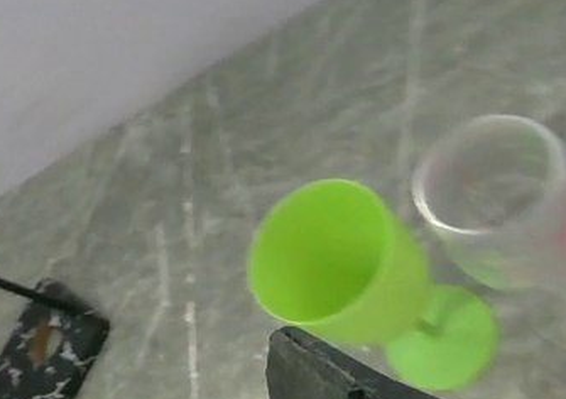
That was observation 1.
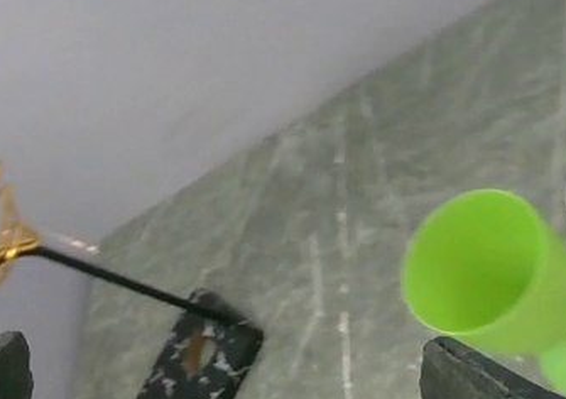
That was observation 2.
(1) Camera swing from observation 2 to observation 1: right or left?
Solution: Right.
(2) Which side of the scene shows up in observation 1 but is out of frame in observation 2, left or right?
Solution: Right.
